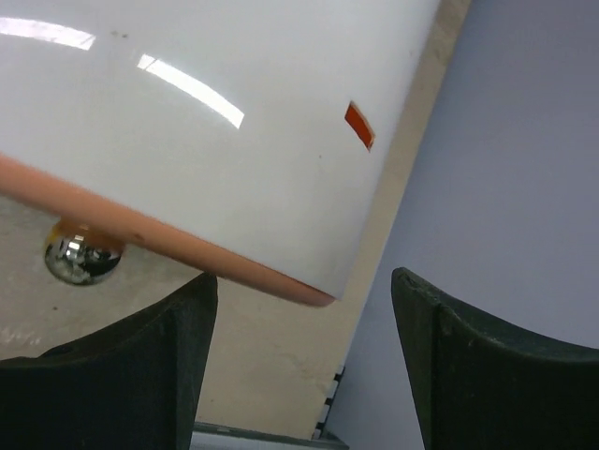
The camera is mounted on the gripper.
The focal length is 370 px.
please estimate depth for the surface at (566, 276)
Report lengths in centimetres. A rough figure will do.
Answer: I'd say 31 centimetres.
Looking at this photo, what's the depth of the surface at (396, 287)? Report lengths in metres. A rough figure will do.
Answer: Close to 0.14 metres.
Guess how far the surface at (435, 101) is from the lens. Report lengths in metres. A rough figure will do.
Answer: Somewhere near 0.47 metres.
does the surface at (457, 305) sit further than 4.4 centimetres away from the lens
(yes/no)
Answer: yes
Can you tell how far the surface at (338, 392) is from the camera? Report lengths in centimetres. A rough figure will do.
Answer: About 45 centimetres from the camera.
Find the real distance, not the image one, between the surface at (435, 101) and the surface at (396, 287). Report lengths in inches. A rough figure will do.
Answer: My estimate is 16 inches.
